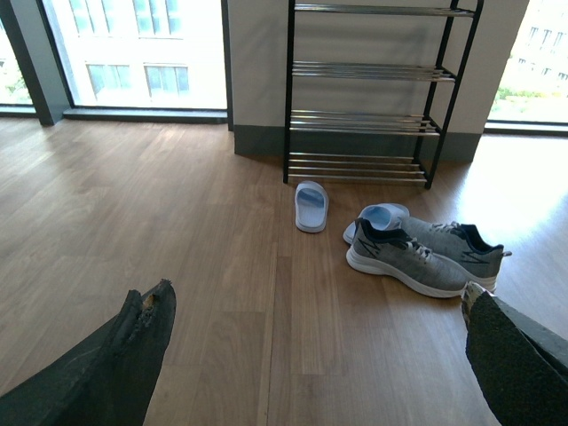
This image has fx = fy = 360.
Hey, which is nearer the camera, point (87, 176) or the sneakers @ (406, 261)? Reply in plain English.
Between point (87, 176) and the sneakers @ (406, 261), the lens is nearest to the sneakers @ (406, 261).
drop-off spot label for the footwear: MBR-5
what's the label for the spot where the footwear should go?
MBR-5
Is distance camera to point (77, 147) smaller than 7.5 ft? Reply YES or NO.
YES
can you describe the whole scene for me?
it's a bright room with a brown wood floor and big windows along the back. an empty dark rack stands against the wall, with gray sneakers and light-colored slides left on the floor in front of it. two black gripper fingers poke in from the bottom corners.
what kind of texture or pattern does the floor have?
wood grain with plank seams
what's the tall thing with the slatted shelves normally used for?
storing things like shoes
What's the z-distance of point (76, 106) from the camera? A rough figure will do. Reply in plain English.
The range from the camera to point (76, 106) is 6 ft.
How far is the sneakers @ (406, 261) away from point (131, 135)? A rough figure will do. Reply in plain English.
The direct distance between the sneakers @ (406, 261) and point (131, 135) works out to 4 ft.
